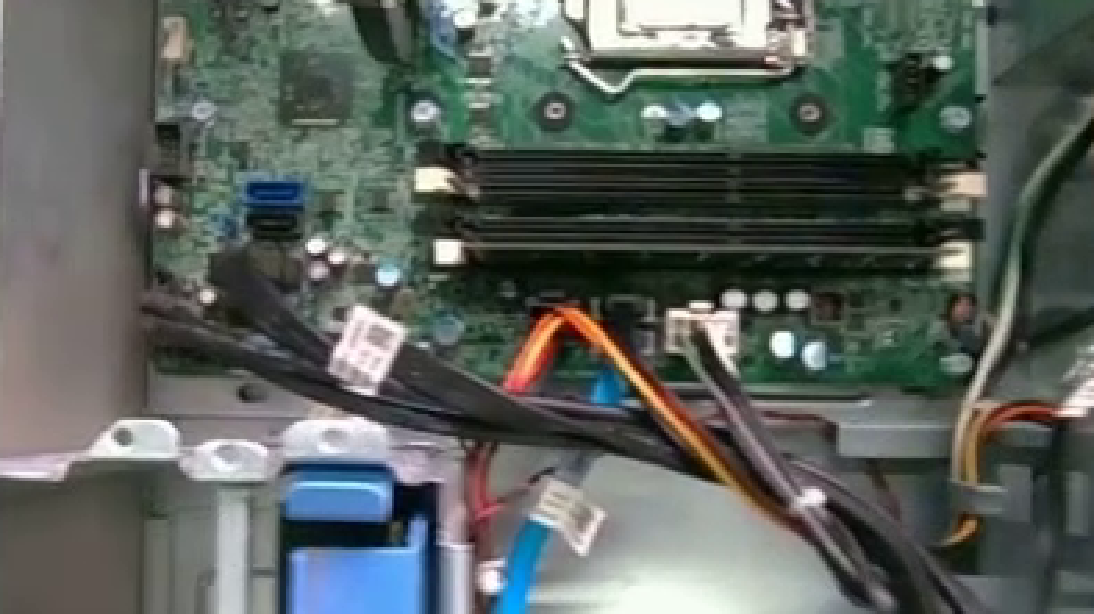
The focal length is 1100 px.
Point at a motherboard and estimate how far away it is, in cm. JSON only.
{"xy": [570, 1], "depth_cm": 32.5}
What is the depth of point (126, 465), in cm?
19.4
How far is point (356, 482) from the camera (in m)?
0.183
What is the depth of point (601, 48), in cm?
32.1
